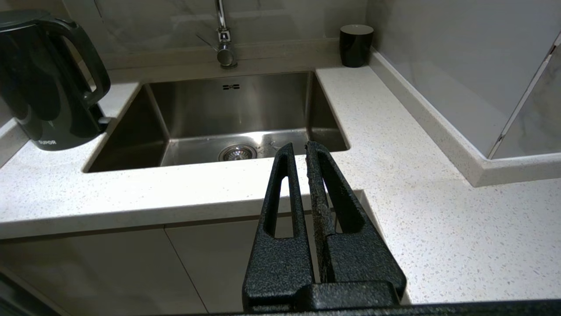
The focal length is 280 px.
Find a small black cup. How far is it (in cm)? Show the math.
Pixel: (355, 35)
Endpoints: (355, 67), (356, 24)
Apparent size = sqrt((356 - 355)^2 + (67 - 24)^2) = 43 px
Actual size: about 10.6 cm
Distance = focal length * actual size / apparent size = 280 * 10.6 / 43 = 69.0 cm
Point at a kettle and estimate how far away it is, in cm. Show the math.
Pixel: (47, 95)
Endpoints: (55, 18), (55, 150)
Apparent size = 150 - 18 = 132 px
Actual size: about 23.4 cm
Distance = focal length * actual size / apparent size = 280 * 23.4 / 132 = 49.6 cm
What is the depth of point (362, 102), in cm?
62.5
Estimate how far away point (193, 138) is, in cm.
87.0
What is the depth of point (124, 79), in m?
0.766
